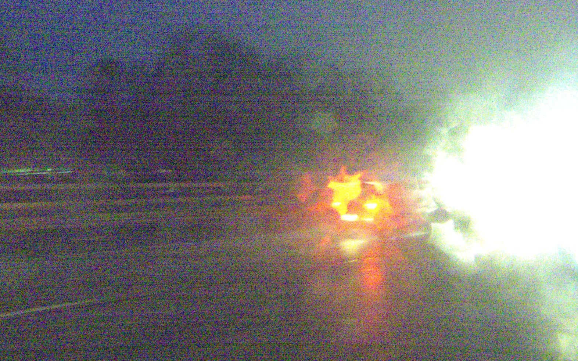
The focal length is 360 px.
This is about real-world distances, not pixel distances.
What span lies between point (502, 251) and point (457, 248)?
780mm

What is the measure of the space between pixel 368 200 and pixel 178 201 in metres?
5.29

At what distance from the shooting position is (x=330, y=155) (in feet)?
154

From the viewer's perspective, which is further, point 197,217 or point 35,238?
point 197,217

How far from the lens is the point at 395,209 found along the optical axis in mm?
9275

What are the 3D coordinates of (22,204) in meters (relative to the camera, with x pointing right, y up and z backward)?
(-6.22, -0.53, -8.24)

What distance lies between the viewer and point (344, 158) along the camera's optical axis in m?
46.1

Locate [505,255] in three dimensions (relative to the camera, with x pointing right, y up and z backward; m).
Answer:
(3.93, -1.30, -6.76)

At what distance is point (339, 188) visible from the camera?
8.58 metres

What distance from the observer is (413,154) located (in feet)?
181

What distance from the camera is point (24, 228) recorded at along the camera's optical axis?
26.4ft

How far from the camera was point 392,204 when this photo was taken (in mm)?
9234

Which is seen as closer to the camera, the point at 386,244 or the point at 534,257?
the point at 534,257

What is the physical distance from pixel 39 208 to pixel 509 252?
10.1 m

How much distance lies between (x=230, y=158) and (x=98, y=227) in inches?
1414

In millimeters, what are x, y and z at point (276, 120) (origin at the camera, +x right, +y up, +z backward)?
(-1603, 7631, -47269)

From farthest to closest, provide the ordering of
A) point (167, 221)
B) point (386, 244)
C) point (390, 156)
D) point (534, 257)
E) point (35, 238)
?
point (390, 156) > point (167, 221) > point (35, 238) > point (386, 244) > point (534, 257)

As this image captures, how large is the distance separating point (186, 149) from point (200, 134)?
8.61 ft

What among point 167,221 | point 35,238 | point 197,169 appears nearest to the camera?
point 35,238

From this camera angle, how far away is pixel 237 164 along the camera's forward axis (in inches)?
1853

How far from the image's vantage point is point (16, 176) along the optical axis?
9415 mm

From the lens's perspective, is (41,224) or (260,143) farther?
(260,143)

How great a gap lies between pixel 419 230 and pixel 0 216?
33.4 feet
